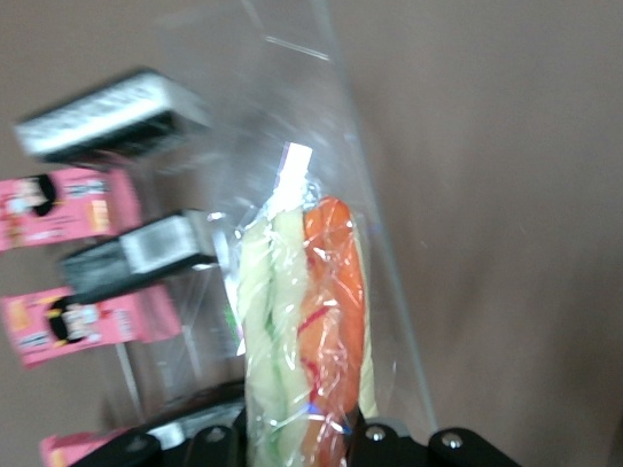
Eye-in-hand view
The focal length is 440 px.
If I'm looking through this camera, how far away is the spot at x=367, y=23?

It's about 13.5 inches away.

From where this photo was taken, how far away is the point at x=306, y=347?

5.0 inches from the camera.

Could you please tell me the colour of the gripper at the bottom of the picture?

Black

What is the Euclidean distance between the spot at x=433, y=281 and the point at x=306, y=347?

9.2 inches or so.

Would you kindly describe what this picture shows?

A black gripper is close to a clear-wrapped item with orange and pale green parts, with several small pink and black packets to the left, against a plain brownish surface.

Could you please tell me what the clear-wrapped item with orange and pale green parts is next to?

It is next to a group of small pink and black packets on its left.

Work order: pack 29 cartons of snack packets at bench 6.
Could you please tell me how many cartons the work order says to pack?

29 cartons

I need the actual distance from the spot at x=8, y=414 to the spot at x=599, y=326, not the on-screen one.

Roughly 20.0 inches.

